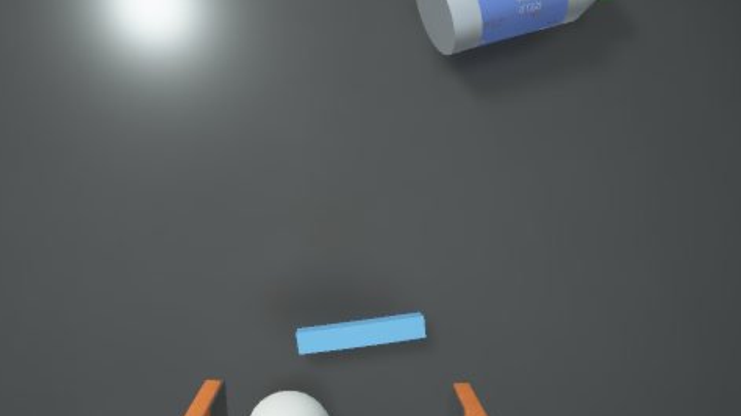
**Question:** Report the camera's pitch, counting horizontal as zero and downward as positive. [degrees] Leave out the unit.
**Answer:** 85

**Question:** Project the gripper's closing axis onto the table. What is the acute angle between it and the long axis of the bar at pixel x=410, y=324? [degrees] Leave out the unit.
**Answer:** 8

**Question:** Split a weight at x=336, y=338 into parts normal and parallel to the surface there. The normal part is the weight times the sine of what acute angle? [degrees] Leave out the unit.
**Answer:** 90

